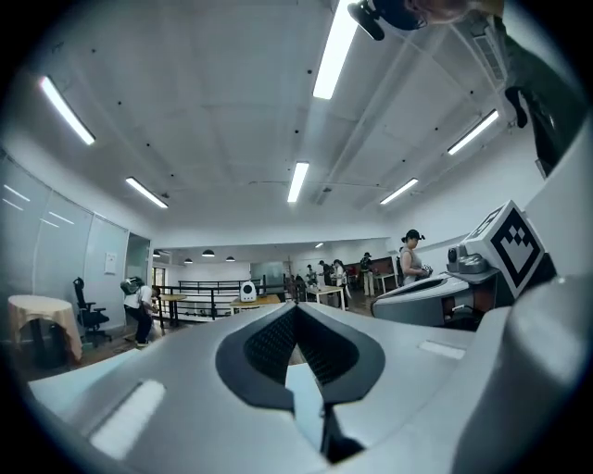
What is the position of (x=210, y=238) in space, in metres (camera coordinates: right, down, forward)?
(-2.390, 0.116, 3.574)

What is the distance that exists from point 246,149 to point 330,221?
317.0 centimetres

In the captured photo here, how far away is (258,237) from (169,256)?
4410mm

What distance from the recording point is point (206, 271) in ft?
16.482

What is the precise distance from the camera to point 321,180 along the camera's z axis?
3489mm

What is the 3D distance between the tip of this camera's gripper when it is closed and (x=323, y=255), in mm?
5667

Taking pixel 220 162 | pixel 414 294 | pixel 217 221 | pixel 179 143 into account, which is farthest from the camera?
pixel 217 221

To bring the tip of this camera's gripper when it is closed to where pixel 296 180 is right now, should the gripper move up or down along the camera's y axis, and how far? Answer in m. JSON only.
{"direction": "up", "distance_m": 0.964}

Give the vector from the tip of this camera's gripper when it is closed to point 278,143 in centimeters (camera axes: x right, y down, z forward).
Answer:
(-34.3, -178.8, 228.4)

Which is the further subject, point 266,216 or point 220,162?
point 266,216

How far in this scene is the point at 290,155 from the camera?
267.3 cm

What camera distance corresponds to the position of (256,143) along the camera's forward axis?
2322 mm

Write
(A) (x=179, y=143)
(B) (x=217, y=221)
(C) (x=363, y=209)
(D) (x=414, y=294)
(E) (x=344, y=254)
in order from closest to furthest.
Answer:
(D) (x=414, y=294) → (A) (x=179, y=143) → (B) (x=217, y=221) → (C) (x=363, y=209) → (E) (x=344, y=254)

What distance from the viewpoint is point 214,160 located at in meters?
2.533

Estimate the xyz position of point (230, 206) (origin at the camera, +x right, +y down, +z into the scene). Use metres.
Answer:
(-1.956, -0.819, 3.901)

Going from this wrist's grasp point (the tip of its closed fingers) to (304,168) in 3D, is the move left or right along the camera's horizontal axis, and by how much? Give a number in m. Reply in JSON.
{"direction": "right", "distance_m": 0.119}

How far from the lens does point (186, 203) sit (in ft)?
11.838

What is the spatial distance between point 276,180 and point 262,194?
786 mm

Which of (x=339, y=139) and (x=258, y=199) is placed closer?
(x=339, y=139)

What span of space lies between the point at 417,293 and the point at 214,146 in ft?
10.622

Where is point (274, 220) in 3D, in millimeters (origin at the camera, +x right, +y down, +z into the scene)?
(-630, -402, 4098)

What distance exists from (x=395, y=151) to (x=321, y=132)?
166.5 centimetres

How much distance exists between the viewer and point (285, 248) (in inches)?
211.21

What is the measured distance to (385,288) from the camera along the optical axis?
4938mm

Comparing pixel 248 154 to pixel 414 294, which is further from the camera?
pixel 248 154

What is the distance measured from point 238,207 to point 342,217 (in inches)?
131.86

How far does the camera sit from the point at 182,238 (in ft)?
11.070
